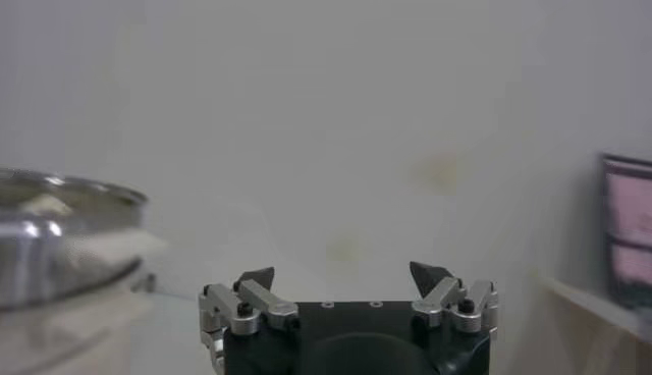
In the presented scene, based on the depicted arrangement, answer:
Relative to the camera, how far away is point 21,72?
25.31 inches

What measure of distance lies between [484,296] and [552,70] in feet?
2.104

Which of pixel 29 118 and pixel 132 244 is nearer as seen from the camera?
pixel 132 244

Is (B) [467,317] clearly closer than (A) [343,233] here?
Yes

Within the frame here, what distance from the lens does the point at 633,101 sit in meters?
0.629

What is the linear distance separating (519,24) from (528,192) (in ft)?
1.028

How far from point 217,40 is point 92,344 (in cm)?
54.4

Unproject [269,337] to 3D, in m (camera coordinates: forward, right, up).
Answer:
(0.141, -0.025, -0.060)

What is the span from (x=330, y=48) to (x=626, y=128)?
58.3 centimetres

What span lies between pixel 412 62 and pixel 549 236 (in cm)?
42.7

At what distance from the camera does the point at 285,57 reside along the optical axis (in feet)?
2.083

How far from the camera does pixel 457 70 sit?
0.628 m

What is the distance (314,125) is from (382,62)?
17.4 cm

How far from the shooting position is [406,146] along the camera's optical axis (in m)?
0.636

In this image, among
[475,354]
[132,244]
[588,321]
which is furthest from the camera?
[588,321]

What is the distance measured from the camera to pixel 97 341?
1.055ft

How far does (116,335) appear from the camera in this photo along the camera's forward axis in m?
0.355

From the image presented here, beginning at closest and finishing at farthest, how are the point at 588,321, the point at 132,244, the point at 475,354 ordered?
the point at 475,354 → the point at 132,244 → the point at 588,321

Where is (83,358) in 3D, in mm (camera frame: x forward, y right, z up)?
(305, -225, -151)

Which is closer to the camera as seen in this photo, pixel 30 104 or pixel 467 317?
pixel 467 317

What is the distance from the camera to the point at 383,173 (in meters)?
0.639

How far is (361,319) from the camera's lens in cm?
15.2

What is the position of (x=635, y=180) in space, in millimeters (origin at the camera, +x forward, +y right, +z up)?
(593, 547, 23)
